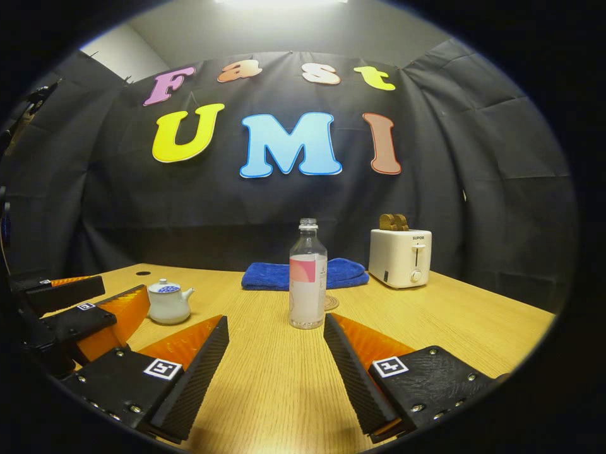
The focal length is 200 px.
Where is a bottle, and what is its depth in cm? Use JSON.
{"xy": [308, 251], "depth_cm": 28.4}
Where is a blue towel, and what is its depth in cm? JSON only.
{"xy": [266, 276], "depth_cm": 52.1}
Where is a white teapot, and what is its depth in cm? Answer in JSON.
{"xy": [168, 298], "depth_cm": 27.3}
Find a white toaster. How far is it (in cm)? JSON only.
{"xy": [401, 248], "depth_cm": 41.5}
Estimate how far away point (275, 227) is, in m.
0.675
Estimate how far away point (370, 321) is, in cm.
28.6
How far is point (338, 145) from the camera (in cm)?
66.4
